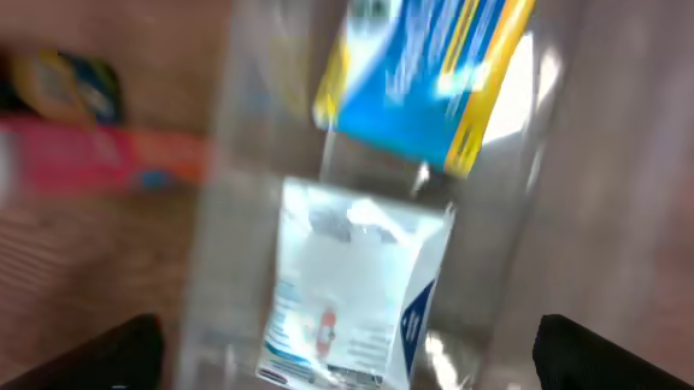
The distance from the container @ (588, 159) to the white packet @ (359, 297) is 5.1 in.
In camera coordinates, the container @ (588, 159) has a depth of 7.5 in.
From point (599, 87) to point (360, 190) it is 5.0 in.
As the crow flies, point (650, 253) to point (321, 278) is 6.3 in.
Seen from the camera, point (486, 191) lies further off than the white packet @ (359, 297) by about 1.1 in.
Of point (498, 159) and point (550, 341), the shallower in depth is point (550, 341).
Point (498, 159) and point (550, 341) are 5.0 in apart.
